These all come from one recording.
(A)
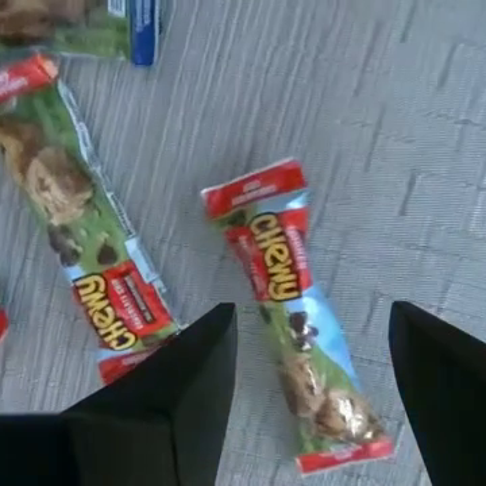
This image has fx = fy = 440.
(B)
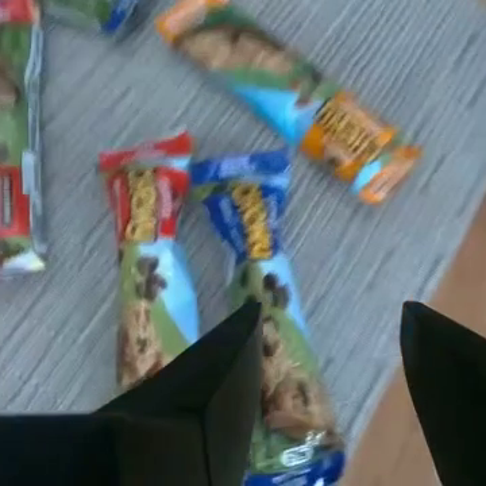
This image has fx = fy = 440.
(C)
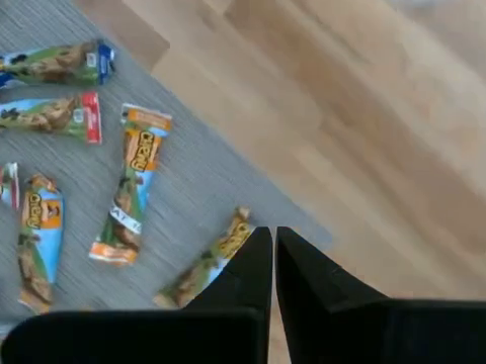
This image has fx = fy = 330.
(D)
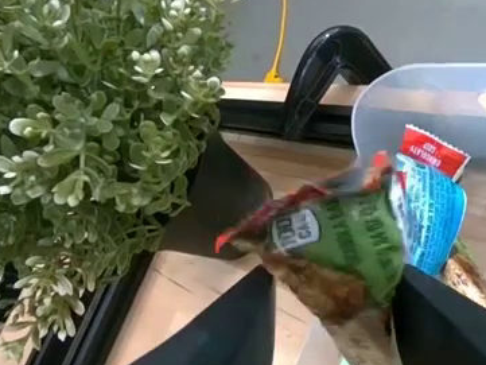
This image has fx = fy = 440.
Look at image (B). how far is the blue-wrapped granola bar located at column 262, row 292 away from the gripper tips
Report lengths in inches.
2.5 inches.

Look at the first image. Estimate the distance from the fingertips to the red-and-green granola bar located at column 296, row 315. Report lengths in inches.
2.3 inches.

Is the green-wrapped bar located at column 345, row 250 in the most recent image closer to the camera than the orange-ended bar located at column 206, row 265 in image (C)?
Yes.

